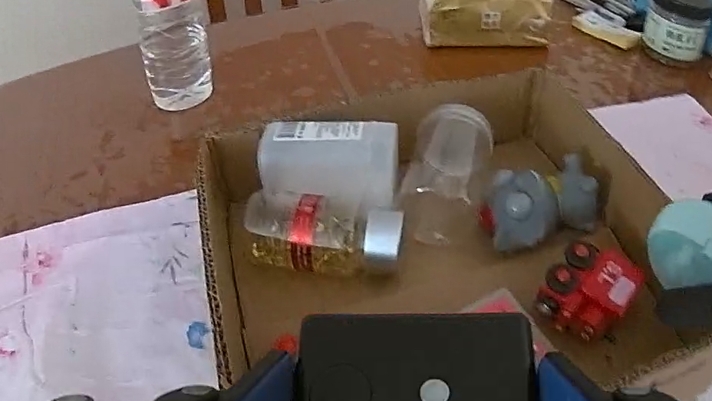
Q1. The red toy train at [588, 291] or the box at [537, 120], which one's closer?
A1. The red toy train

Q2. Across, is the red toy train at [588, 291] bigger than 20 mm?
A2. Yes

